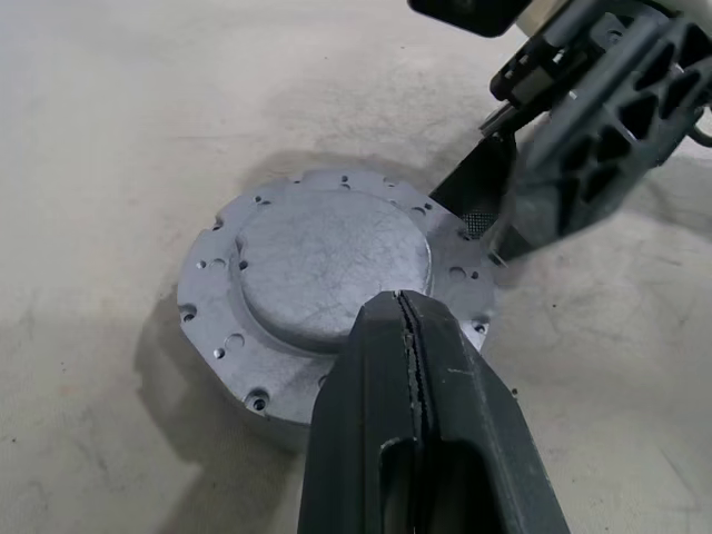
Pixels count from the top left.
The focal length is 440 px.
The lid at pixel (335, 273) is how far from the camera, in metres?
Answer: about 0.121m
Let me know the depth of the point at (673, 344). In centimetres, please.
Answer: about 16.2cm
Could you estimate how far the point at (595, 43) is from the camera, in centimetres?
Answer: about 12.2cm
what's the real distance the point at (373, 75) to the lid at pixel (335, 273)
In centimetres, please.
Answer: about 20.5cm
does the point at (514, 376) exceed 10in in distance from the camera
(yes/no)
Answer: no
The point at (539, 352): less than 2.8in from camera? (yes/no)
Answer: no
